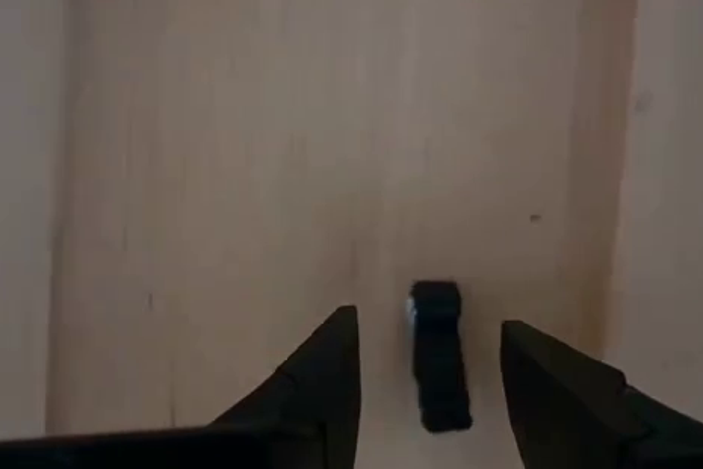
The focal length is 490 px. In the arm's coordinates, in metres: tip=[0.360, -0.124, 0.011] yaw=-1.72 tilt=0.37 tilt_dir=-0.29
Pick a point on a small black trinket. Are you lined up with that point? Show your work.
Small black trinket: pixel (439, 356)
Going straight down, the gripper lands at: (453, 342)
Offset right in the picture ≈ -0.004 m
Offset up in the picture ≈ -0.004 m
Picture right, in the arm's axes = (cos(yaw), sin(yaw)) = (cos(-1.72), sin(-1.72)) = (-0.149, -0.989)
Picture up, in the arm's axes = (-sin(yaw), cos(yaw)) = (0.989, -0.149)
Move = offset right * picture right + offset up * picture up = -0.004 * (-0.149, -0.989) + (-0.004) * (0.989, -0.149) = (-0.003, 0.005) m
Target = tip + move = (0.360, -0.124) + (-0.003, 0.005) = (0.357, -0.119) m
Length of the move = sqrt((-0.003)^2 + 0.005^2) = 0.006 m
Lined up (within 0.02 m)? 0.006 < 0.02, so yes
